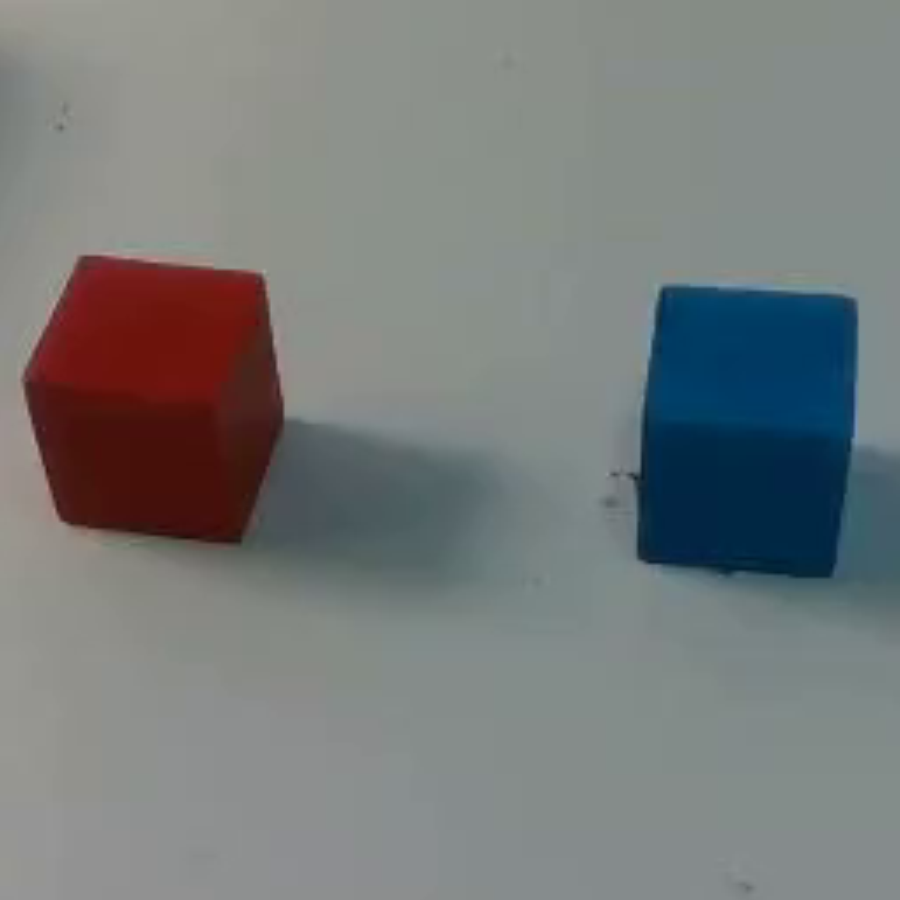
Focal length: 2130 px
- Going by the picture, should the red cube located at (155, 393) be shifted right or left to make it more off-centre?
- Left.
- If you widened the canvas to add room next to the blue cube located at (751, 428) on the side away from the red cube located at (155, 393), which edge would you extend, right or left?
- Right.
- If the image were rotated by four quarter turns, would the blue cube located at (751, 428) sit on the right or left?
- Right.
